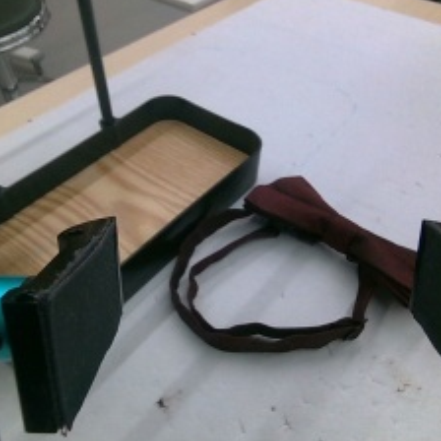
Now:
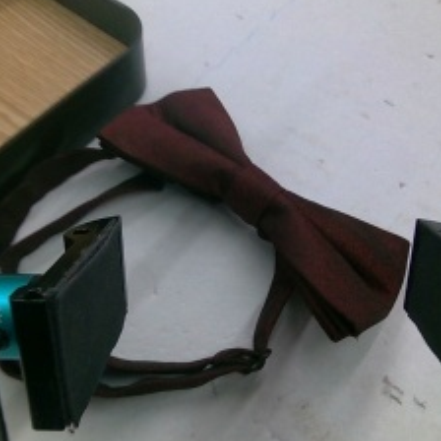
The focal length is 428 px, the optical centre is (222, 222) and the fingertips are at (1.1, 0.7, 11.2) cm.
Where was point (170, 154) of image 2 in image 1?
[289, 209]
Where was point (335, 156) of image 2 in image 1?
[387, 216]
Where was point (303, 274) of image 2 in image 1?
[383, 271]
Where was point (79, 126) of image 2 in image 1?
[219, 200]
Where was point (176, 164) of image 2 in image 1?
[293, 214]
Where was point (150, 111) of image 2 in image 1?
[269, 188]
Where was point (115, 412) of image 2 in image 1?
[267, 363]
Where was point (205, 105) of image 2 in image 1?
[301, 184]
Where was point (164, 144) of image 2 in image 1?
[284, 204]
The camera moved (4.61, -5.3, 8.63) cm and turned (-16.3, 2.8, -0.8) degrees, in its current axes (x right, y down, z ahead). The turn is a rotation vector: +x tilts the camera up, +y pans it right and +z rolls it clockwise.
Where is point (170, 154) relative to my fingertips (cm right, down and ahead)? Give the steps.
In image 1: (289, 209)
Lens distortion: small
With the camera's turn undone = (289, 209) rotated by (16.3, -2.8, 0.8) degrees = (271, 84)
Parallax in x = 271 - 170 = 101 px
Pixels from centre = 271 - 222 = 49 px
Depth = (focal length * move right - pixels from centre * move ahead) / parallax = (428 * 4.61 - 49 * 8.63) / 101 = (1973.08 - 422.87) / 101 = 1550.21 / 101 = 15.3 cm
Right of the camera = (x - centre x) * depth / focal length = (170 - 222) * 15.3 / 428 = -1.9 cm
Down from the camera = (y - centre y) * depth / focal length = (154 - 222) * 15.3 / 428 = -2.4 cm
Offset = (right, down, depth) - fingertips = (-1.9, -2.4, 15.3) - (1.1, 0.7, 11.2) = (-3.0, -3.1, 4.1) cm
If I closed now, would that point be between the fingertips? no
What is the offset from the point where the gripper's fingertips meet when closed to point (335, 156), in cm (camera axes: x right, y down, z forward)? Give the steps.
In image 1: (387, 216)
Lens distortion: small
With the camera's turn undone = (387, 216) rotated by (16.3, -2.8, 0.8) degrees = (371, 94)
Parallax in y = 94 - 156 = -62 px
Pixels from centre = 94 - 222 = -128 px
Depth = (focal length * move down - pixels from centre * move ahead) / parallax = (428 * (-5.3) - (-128) * 8.63) / (-62) = (-2268.4 - (-1104.64)) / (-62) = -1163.76 / (-62) = 18.8 cm
Right of the camera = (x - centre x) * depth / focal length = (335 - 222) * 18.8 / 428 = 5.0 cm
Down from the camera = (y - centre y) * depth / focal length = (156 - 222) * 18.8 / 428 = -2.9 cm
Offset = (right, down, depth) - fingertips = (5.0, -2.9, 18.8) - (1.1, 0.7, 11.2) = (3.9, -3.6, 7.6) cm
If I closed now, would that point be between the fingertips? no
